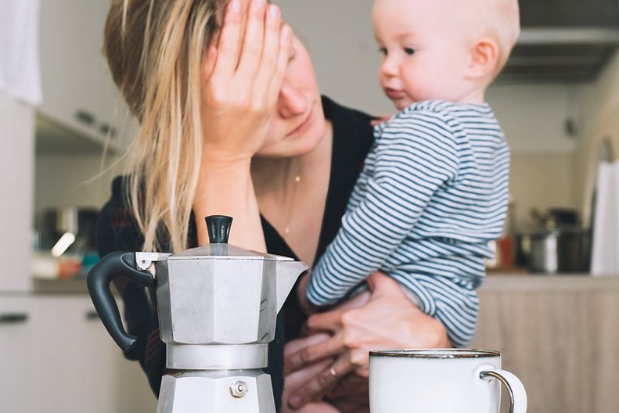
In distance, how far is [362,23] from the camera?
3590 mm

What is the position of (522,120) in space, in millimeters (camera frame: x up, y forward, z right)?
(346, 3437, 858)

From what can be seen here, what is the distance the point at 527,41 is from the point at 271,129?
1688 millimetres

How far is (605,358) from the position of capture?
201cm

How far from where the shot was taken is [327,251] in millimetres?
1097

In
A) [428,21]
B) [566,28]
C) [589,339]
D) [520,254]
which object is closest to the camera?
[428,21]

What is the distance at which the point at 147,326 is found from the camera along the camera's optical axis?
104cm

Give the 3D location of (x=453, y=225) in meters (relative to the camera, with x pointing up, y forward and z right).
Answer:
(-0.03, 1.12, 0.19)

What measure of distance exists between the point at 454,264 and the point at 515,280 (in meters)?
0.99

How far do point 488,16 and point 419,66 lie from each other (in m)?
0.13

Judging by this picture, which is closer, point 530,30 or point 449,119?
point 449,119

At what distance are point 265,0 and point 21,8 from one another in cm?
144

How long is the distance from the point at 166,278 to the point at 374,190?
441 millimetres

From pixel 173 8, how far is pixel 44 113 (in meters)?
1.68

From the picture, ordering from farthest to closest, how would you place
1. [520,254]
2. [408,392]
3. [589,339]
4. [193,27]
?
[520,254] → [589,339] → [193,27] → [408,392]

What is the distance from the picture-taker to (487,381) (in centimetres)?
63

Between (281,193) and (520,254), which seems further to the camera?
(520,254)

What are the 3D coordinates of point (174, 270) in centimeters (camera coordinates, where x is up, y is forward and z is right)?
(-5, 66, -10)

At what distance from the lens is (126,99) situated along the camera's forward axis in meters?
1.15

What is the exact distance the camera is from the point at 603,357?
201cm

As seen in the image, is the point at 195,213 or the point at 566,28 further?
the point at 566,28

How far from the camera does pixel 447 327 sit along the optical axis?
1.14 meters

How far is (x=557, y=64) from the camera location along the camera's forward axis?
2837mm
